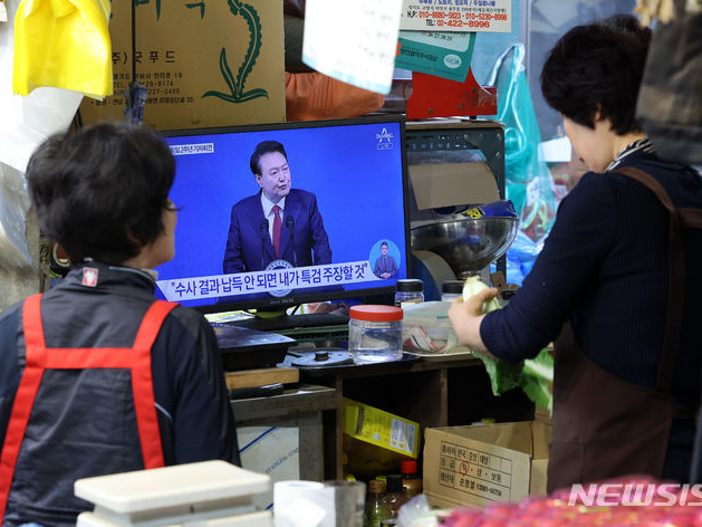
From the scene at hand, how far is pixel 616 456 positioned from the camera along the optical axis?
3.97 metres

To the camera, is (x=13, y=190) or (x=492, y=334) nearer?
(x=492, y=334)

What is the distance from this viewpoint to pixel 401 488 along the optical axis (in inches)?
226

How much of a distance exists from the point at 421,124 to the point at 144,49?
157 centimetres

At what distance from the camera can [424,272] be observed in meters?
6.90

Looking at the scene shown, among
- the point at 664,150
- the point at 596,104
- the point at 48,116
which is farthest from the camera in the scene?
the point at 48,116

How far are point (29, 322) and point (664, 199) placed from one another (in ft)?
4.17

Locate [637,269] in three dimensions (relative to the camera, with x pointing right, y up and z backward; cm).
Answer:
(55, -1, -379)

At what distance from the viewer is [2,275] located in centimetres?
599

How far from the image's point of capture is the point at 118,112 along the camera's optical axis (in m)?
6.59

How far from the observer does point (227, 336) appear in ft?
18.5

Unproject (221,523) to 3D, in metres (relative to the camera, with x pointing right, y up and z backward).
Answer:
(-0.17, -0.34, -2.58)

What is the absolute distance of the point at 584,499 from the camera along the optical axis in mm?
2485

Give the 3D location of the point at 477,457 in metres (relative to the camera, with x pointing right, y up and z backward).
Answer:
(0.35, -0.53, -5.39)

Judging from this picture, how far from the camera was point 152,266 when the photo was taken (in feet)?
11.7

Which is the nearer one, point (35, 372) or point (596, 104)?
point (35, 372)

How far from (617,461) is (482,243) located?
10.3 feet

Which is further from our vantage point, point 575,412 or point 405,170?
point 405,170

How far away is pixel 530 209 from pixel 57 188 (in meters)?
9.11

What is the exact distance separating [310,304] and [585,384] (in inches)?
121

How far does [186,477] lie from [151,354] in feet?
1.96

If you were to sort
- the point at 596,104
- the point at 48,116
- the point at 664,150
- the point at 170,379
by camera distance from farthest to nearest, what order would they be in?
the point at 48,116, the point at 596,104, the point at 170,379, the point at 664,150

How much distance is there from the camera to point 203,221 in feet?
20.3
